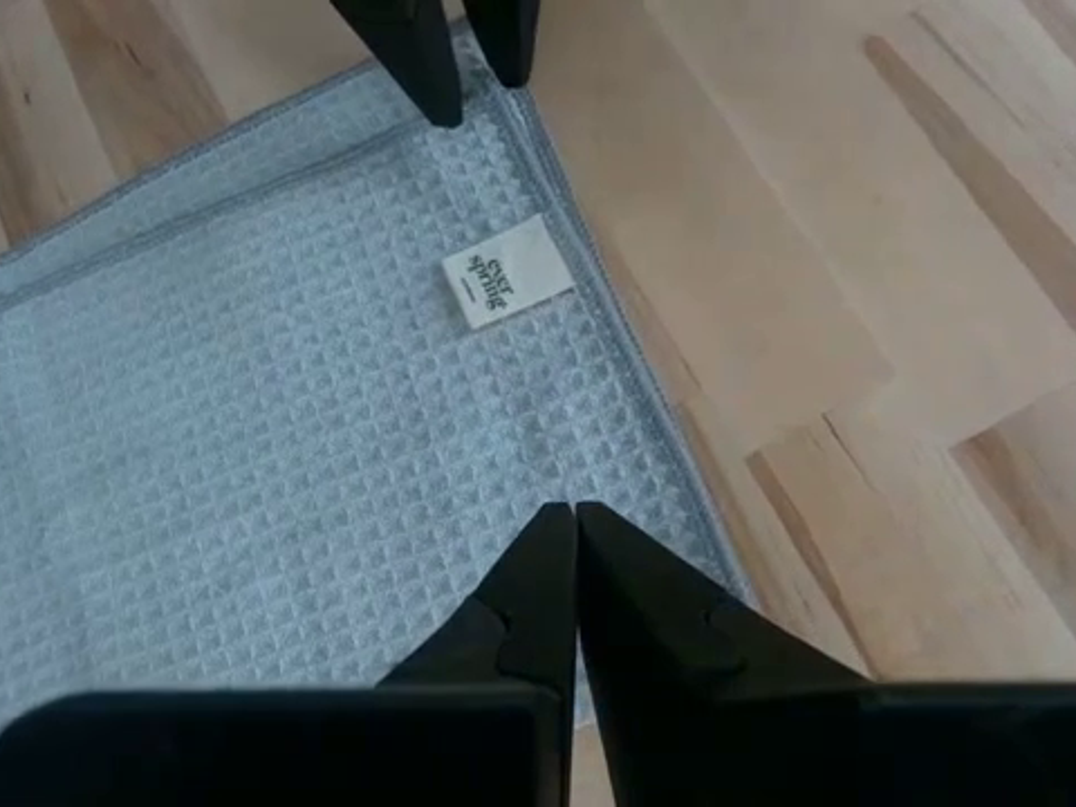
the small white tag range from camera - 21 centimeters.
the small white tag est. width - 3 centimeters.
